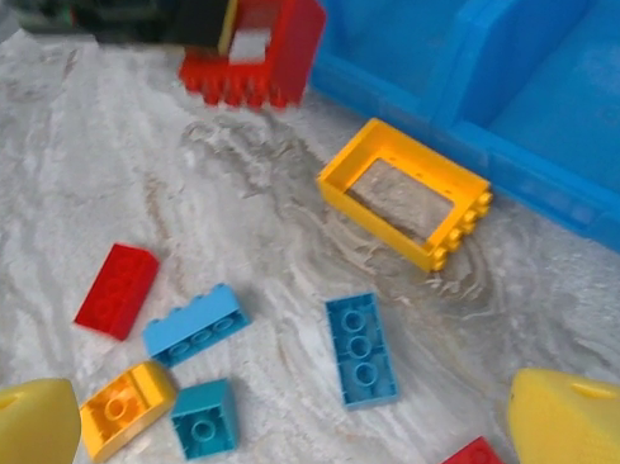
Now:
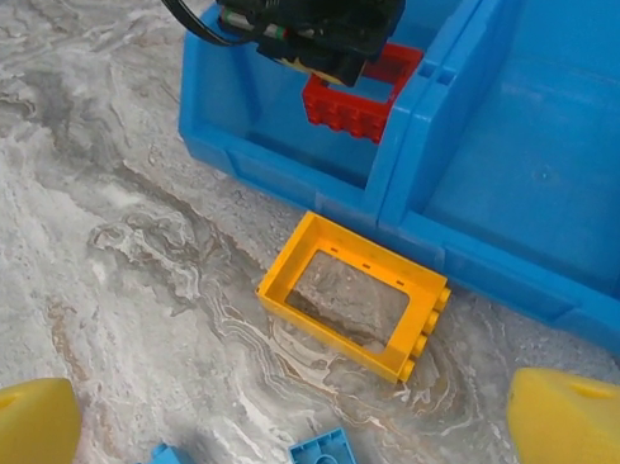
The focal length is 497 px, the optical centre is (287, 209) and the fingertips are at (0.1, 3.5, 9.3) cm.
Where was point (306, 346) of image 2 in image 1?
[354, 234]
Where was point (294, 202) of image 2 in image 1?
[362, 112]
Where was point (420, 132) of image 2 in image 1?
[477, 39]
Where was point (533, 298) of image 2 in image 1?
[567, 202]
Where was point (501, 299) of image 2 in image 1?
[538, 207]
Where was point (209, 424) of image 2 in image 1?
[262, 283]
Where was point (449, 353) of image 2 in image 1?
[483, 255]
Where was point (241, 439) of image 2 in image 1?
[287, 298]
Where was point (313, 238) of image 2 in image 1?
[375, 147]
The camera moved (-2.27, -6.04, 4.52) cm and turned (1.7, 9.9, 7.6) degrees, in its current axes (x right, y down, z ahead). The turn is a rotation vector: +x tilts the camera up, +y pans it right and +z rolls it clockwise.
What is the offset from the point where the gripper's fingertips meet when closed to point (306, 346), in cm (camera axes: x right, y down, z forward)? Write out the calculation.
Same point in image 1: (354, 234)
Lens distortion: small
Without the rotation = (354, 234) rotated by (-1.7, -9.9, -7.6) degrees = (272, 245)
Parallax in y = 245 - 346 = -101 px
Pixels from centre = 245 - 209 = 36 px
Depth = (focal length * move down - pixels from centre * move ahead) / parallax = (497 * (-6.04) - 36 * 4.52) / (-101) = (-3001.88 - 162.72) / (-101) = -3164.6 / (-101) = 31.3 cm
Right of the camera = (x - centre x) * depth / focal length = (306 - 287) * 31.3 / 497 = 1.2 cm
Down from the camera = (y - centre y) * depth / focal length = (346 - 209) * 31.3 / 497 = 8.6 cm
From the fingertips = (right, down, depth) - fingertips = (1.2, 8.6, 31.3) - (0.1, 3.5, 9.3) = (1.1, 5.1, 22.0) cm
If I closed now, would that point be between the fingertips? no
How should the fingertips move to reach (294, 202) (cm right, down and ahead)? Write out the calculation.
Same point in image 1: (362, 112)
Lens distortion: small
Without the rotation = (362, 112) rotated by (-1.7, -9.9, -7.6) degrees = (263, 125)
Parallax in y = 125 - 202 = -77 px
Pixels from centre = 125 - 209 = -84 px
Depth = (focal length * move down - pixels from centre * move ahead) / parallax = (497 * (-6.04) - (-84) * 4.52) / (-77) = (-3001.88 - (-379.68)) / (-77) = -2622.2 / (-77) = 34.1 cm
Right of the camera = (x - centre x) * depth / focal length = (294 - 287) * 34.1 / 497 = 0.5 cm
Down from the camera = (y - centre y) * depth / focal length = (202 - 209) * 34.1 / 497 = -0.5 cm
From the fingertips = (right, down, depth) - fingertips = (0.5, -0.5, 34.1) - (0.1, 3.5, 9.3) = (0.4, -4.0, 24.8) cm
If I closed now, would that point be between the fingertips? no
